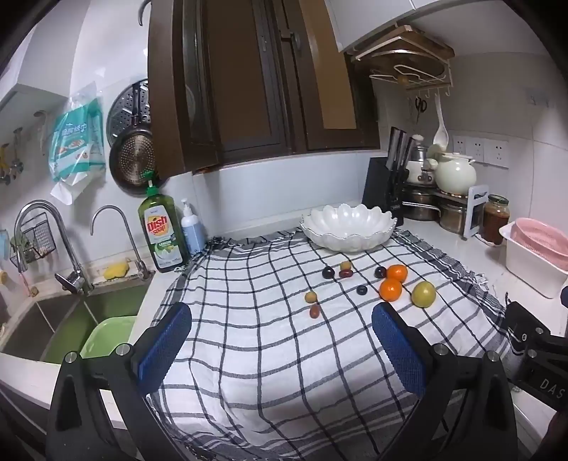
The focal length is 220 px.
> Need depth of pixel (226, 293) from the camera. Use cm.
~46.3 centimeters
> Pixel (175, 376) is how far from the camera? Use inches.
~9.9 inches
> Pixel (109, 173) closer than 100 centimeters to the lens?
Yes
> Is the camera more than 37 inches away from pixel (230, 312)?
No
